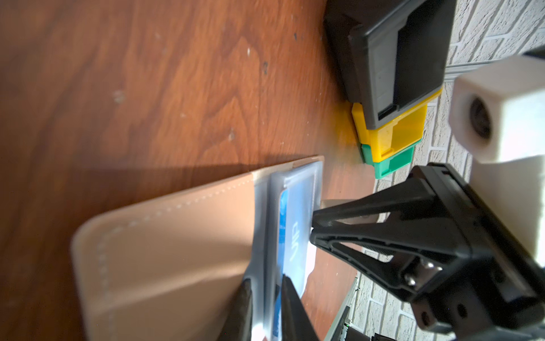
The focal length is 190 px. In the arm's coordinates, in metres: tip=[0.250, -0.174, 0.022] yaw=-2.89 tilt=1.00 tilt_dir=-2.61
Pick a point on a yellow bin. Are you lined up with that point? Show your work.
Yellow bin: pixel (389, 139)
Where the gripper would land if it went straight down: (253, 274)
Error right in the picture: about 0.227 m
Error up in the picture: about 0.055 m
Picture right, in the arm's axes = (cos(yaw), sin(yaw)) = (cos(-2.89), sin(-2.89)) = (-0.969, -0.249)
Picture up, in the arm's axes = (-sin(yaw), cos(yaw)) = (0.249, -0.969)
Move = error right * picture right + error up * picture up = 0.227 * (-0.969, -0.249) + 0.055 * (0.249, -0.969) = (-0.206, -0.110) m
New position = tip + move = (0.250, -0.174) + (-0.206, -0.110) = (0.044, -0.284) m
Length of the move = sqrt((-0.206)^2 + (-0.110)^2) = 0.234 m
Lined up (within 0.02 m)? 0.234 >= 0.02, so no
